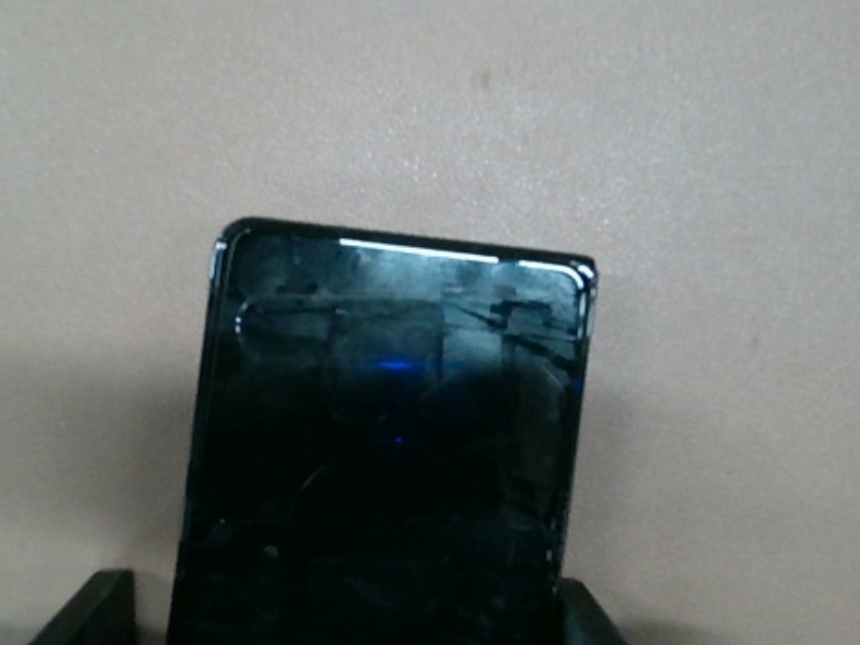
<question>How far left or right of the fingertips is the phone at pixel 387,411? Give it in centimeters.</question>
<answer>1.1 cm right</answer>
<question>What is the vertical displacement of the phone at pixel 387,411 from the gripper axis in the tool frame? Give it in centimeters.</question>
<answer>4.9 cm up</answer>
